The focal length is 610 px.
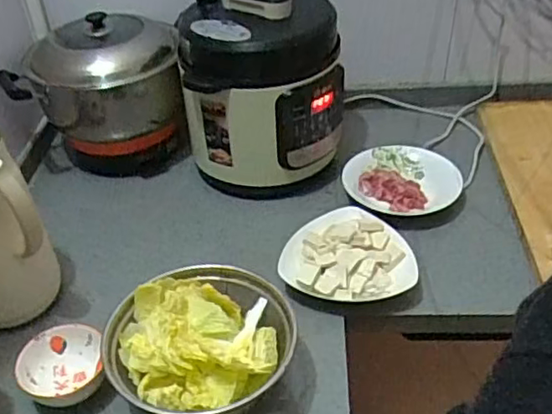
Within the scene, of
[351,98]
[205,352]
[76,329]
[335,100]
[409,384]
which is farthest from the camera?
[351,98]

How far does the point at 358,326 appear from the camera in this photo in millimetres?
862

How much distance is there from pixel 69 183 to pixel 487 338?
0.745m

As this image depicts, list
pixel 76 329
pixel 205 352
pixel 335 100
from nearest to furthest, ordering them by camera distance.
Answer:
1. pixel 205 352
2. pixel 76 329
3. pixel 335 100

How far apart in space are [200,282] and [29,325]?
0.880 ft

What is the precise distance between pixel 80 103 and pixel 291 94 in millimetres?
359

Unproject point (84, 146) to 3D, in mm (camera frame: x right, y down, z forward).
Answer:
(-345, -108, 1093)

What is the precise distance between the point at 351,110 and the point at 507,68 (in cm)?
30.2

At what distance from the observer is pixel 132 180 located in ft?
3.671

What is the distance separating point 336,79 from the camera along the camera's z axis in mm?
976

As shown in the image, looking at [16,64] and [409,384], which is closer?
[409,384]

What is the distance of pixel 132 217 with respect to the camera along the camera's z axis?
1.023m

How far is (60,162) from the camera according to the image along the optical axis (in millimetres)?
1122

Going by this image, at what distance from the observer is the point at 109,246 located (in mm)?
993

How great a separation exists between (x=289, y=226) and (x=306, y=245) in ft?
0.519

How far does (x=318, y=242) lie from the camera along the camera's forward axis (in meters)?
0.894

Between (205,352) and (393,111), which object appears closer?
(205,352)

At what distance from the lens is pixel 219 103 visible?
0.950 metres

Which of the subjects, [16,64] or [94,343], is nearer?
[94,343]

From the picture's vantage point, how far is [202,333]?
2.426 feet

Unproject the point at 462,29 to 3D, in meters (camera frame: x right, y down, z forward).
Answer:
(0.355, -0.336, 1.213)

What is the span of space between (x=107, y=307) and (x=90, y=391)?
168 millimetres

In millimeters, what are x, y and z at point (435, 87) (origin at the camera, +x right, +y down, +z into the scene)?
(309, -230, 1223)
